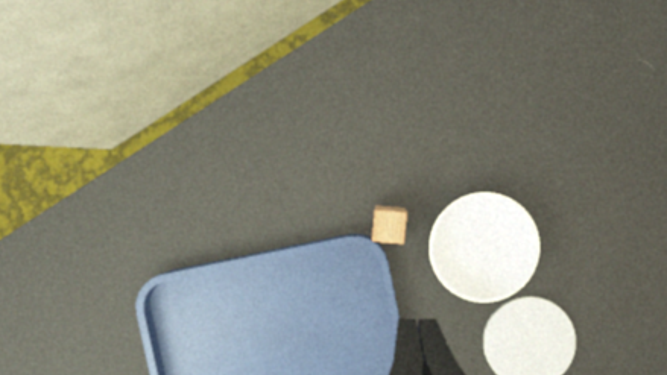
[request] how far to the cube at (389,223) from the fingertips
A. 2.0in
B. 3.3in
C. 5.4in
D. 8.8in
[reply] D. 8.8in
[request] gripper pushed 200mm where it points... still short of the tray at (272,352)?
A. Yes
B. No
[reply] A. Yes
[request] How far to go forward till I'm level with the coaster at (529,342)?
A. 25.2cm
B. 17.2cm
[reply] A. 25.2cm
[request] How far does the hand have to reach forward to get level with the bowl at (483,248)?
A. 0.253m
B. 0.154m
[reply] A. 0.253m
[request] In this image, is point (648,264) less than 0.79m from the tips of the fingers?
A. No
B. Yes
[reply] B. Yes
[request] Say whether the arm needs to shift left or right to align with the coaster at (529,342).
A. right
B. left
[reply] A. right
